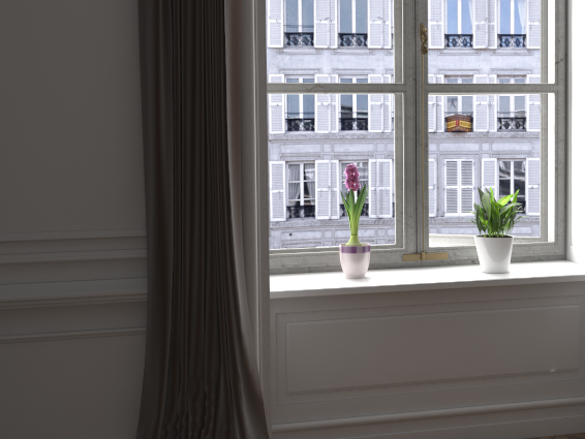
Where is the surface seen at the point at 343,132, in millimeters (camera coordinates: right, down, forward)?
(385, -654, 6845)

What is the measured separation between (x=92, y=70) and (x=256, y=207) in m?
0.71

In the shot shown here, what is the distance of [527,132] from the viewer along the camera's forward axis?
688 cm

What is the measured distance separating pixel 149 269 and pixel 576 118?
2.04 meters

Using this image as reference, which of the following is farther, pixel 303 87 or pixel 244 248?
pixel 303 87

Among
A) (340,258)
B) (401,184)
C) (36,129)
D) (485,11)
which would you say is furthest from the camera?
(485,11)

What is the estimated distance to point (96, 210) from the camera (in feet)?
10.3

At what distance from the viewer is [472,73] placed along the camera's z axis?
684 cm

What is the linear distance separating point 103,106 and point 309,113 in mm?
3795

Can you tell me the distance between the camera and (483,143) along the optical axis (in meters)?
6.90

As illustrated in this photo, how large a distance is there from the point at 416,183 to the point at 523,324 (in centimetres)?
76

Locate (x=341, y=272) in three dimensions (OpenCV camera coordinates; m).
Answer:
(0.21, 0.23, 3.96)

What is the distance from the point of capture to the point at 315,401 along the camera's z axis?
369 centimetres

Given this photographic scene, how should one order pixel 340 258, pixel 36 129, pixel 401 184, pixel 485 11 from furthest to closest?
pixel 485 11 → pixel 401 184 → pixel 340 258 → pixel 36 129

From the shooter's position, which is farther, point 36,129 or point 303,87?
point 303,87

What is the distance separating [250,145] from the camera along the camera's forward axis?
10.3ft

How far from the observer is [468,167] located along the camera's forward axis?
6.92 m

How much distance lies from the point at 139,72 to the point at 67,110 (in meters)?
0.26

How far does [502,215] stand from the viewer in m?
3.82

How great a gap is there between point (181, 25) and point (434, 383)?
5.83 ft

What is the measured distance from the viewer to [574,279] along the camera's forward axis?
3.75 m

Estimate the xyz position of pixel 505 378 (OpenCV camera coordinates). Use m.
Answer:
(0.90, 0.67, 3.81)

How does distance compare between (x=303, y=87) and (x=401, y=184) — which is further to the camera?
(x=401, y=184)
